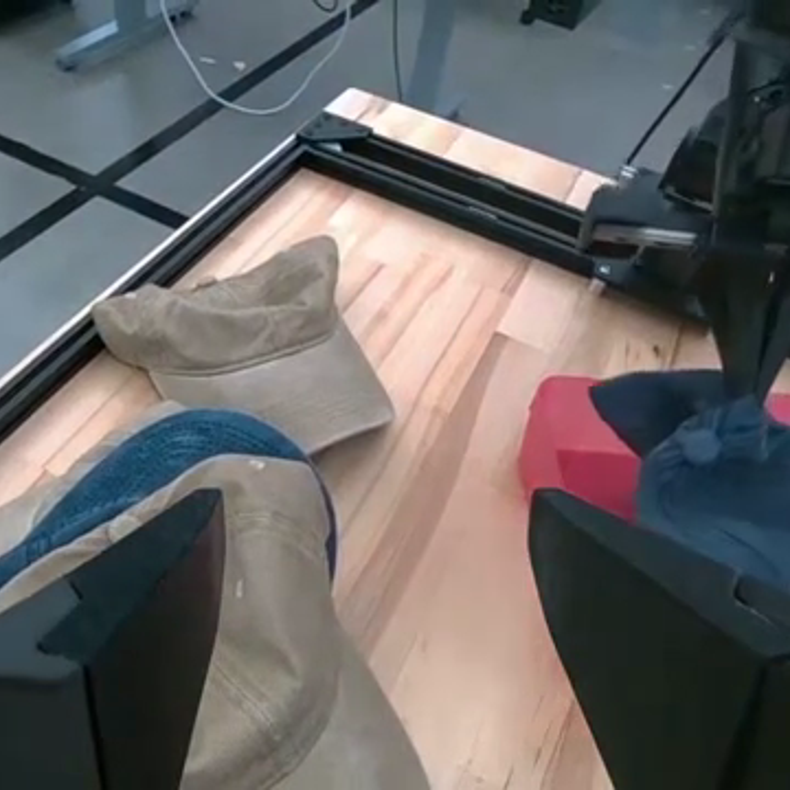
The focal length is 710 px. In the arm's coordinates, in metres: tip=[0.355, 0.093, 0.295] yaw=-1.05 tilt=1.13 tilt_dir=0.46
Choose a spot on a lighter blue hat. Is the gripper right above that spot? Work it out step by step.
Lighter blue hat: pixel (159, 477)
Where the gripper would land: below the image
Gap right in the image ≈ -0.073 m
Gap up in the image ≈ 0.182 m
Image right, in the arm's axes = (cos(yaw), sin(yaw)) = (cos(-1.05), sin(-1.05)) = (0.498, -0.867)
Image up, in the arm's axes = (-sin(yaw), cos(yaw)) = (0.867, 0.498)
Move = gap right × image right + gap up × image up = -0.073 × (0.498, -0.867) + 0.182 × (0.867, 0.498) = (0.121, 0.154) m
Target = tip + move = (0.355, 0.093) + (0.121, 0.154) = (0.476, 0.247) m
Length of the move = √(0.121² + 0.154²) = 0.196 m
Lined up (within 0.02 m)? 0.196 ≥ 0.02, so no
